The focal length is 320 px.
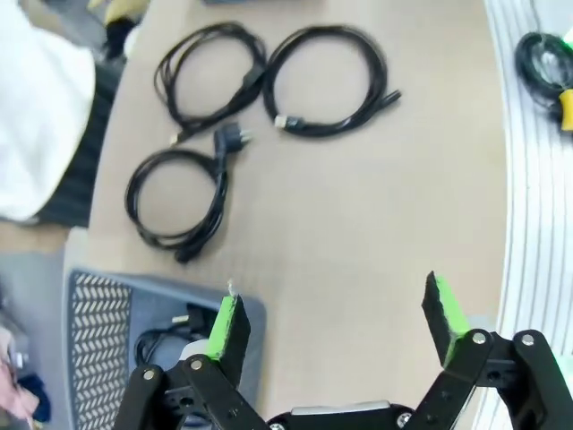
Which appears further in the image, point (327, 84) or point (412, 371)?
point (327, 84)

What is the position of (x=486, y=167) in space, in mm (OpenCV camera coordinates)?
(242, -64, 342)

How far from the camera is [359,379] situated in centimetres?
34.7

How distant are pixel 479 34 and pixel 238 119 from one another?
373 mm

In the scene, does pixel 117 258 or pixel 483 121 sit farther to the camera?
pixel 117 258

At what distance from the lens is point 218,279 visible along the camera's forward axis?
400 millimetres

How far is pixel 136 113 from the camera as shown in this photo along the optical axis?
0.463 meters

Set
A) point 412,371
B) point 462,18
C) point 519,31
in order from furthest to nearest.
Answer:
point 519,31 > point 462,18 > point 412,371

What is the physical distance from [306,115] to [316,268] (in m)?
0.191

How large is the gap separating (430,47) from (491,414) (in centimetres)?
60.0

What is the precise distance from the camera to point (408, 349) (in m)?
0.340

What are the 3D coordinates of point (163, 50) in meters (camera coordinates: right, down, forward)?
(-0.209, -0.284, 0.467)

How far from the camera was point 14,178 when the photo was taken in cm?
38.4

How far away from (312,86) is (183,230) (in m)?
0.254

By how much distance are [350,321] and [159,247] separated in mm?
252

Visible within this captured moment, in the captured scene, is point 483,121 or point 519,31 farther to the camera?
point 519,31

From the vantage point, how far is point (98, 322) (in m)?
0.359

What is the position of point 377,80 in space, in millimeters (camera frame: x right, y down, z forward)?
(111, -174, 369)

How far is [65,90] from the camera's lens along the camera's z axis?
41.2 centimetres

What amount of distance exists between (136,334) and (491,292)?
473 millimetres

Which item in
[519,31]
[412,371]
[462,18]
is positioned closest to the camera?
[412,371]

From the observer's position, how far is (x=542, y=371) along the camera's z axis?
0.217ft

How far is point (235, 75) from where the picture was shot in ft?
1.405
